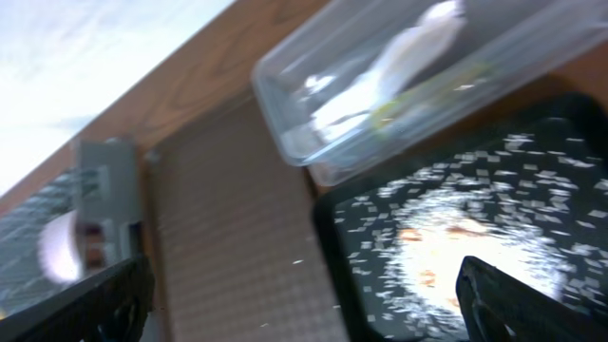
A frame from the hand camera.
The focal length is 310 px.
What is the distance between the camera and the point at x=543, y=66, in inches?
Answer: 11.3 inches
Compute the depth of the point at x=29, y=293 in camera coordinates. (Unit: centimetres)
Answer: 64.2 centimetres
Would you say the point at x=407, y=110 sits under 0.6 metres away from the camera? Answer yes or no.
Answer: yes
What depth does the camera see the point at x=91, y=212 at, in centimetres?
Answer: 48.6 centimetres
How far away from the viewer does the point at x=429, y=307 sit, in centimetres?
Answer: 30.1 centimetres
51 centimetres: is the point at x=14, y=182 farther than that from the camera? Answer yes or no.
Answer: yes
